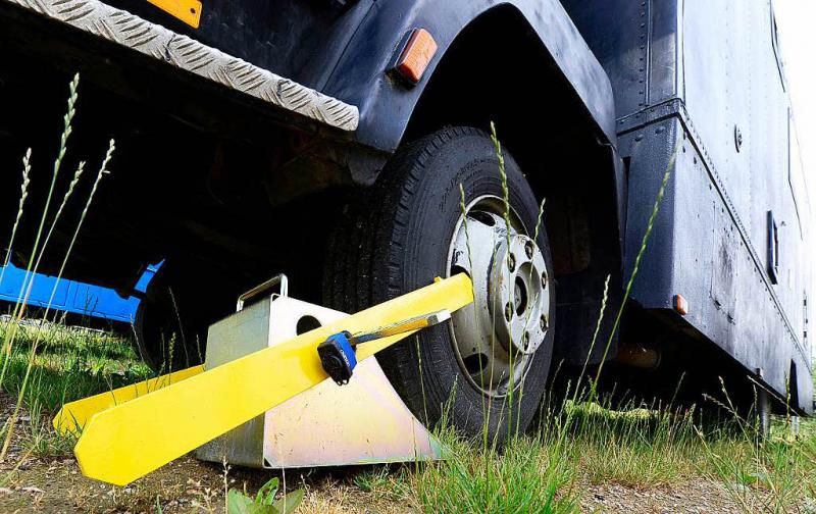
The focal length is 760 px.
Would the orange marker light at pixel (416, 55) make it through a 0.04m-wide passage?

nope

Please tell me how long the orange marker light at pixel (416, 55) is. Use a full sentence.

At its longest, the orange marker light at pixel (416, 55) measures roughly 0.10m.

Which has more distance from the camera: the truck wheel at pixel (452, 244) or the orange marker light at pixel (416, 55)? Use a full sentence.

Of the orange marker light at pixel (416, 55) and the truck wheel at pixel (452, 244), the more distant from the viewpoint is the truck wheel.

